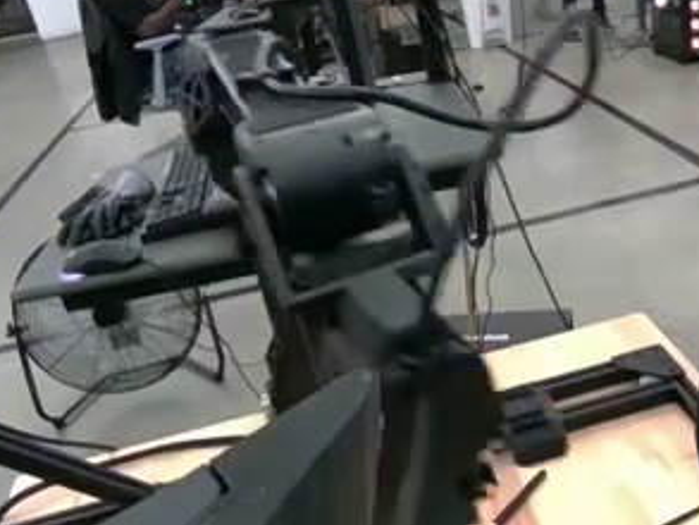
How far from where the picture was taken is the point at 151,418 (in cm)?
256.7

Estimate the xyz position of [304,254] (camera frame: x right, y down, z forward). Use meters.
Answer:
(-0.019, -0.004, 0.359)

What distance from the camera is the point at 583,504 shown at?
69.3 centimetres

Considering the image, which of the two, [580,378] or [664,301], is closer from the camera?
[580,378]

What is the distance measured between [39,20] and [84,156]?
76.71 inches

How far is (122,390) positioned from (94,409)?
0.173 meters

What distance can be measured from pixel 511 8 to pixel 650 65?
1455 mm

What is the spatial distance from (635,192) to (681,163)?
14.53 inches

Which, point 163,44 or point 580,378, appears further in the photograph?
point 163,44

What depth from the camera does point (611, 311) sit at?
256.9cm

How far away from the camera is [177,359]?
2599 mm

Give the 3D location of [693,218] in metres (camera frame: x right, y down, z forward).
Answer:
(1.418, -0.183, 3.032)

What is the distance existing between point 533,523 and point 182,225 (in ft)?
2.642

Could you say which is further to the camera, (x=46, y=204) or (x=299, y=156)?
(x=46, y=204)

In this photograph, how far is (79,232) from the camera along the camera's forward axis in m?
1.350

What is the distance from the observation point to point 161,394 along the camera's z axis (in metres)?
2.678

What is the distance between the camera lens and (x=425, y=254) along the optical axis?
35.7 cm

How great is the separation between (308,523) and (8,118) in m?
6.601

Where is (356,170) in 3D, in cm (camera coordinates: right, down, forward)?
(0.4, -4.1, 35.3)

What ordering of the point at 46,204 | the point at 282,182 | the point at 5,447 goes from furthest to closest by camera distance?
the point at 46,204 → the point at 5,447 → the point at 282,182

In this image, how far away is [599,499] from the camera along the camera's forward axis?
69.3 centimetres

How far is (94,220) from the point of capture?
1371mm

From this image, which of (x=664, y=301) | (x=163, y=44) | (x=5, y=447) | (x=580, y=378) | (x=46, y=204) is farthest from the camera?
(x=46, y=204)
